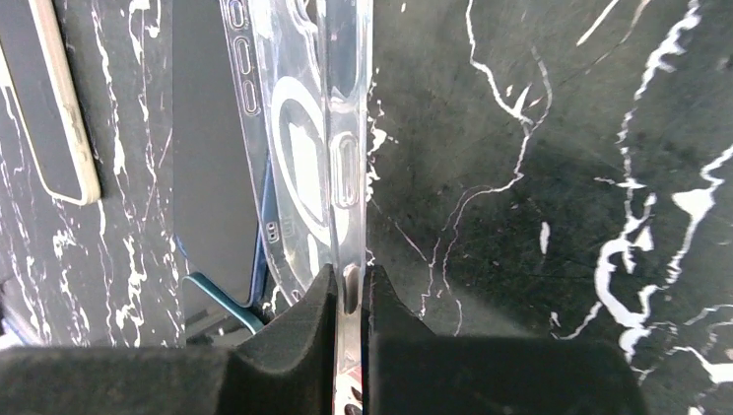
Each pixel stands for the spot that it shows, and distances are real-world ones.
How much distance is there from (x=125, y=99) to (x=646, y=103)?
0.26 m

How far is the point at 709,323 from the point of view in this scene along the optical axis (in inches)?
4.37

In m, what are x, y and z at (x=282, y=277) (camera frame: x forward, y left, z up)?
(0.195, 0.038, -0.032)

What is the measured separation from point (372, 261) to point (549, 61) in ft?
0.32

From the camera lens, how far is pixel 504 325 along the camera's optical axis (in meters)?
0.15

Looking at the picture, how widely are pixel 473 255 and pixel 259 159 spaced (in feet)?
0.30

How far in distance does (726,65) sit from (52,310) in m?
0.60

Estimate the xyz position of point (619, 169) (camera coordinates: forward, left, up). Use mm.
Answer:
(114, -69, 10)

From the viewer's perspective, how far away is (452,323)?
16.1 centimetres

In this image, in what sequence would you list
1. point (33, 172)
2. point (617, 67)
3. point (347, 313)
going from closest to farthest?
1. point (617, 67)
2. point (347, 313)
3. point (33, 172)

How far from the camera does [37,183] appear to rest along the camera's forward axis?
0.38 m

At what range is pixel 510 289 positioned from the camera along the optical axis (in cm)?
14.3

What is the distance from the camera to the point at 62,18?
270 millimetres

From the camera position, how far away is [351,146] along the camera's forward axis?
4.89 inches

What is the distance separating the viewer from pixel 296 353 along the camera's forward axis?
71 millimetres

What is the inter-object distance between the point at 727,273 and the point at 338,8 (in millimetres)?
122

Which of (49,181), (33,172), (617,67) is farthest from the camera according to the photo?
(33,172)

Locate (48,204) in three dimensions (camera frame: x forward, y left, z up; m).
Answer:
(0.384, 0.283, 0.002)

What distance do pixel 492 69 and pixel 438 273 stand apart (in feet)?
0.24

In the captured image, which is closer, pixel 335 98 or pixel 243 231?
pixel 335 98

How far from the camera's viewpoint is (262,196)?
182 mm

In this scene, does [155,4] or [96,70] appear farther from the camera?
[96,70]

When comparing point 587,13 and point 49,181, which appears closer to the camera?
point 587,13
